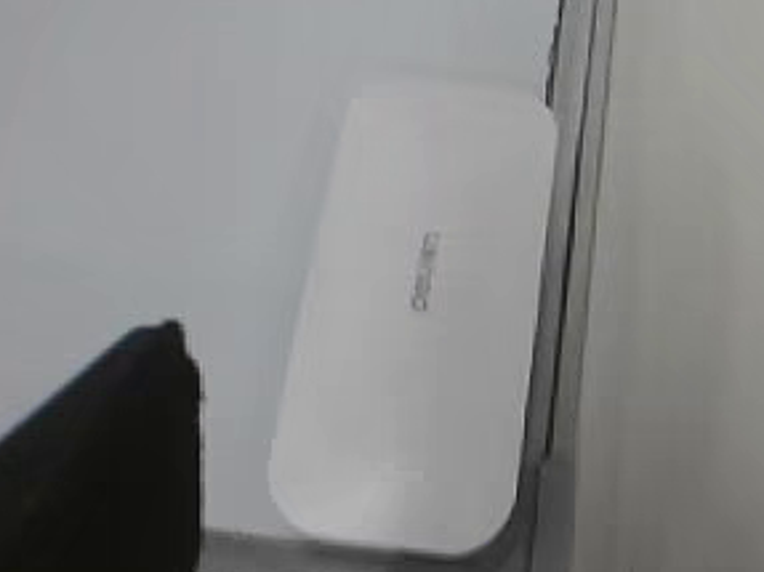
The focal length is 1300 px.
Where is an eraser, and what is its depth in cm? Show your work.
Location: (419, 320)
Edge pixels: (300, 298), (532, 331)
Apparent size = √((532 − 300)² + (331 − 298)²) = 234 px
Real size ≈ 6.4 cm
Depth = focal length × real size / apparent size = 1300 × 6.4 / 234 = 35.6 cm
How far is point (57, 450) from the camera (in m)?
0.092
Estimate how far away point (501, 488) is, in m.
0.328
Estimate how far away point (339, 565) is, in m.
0.333
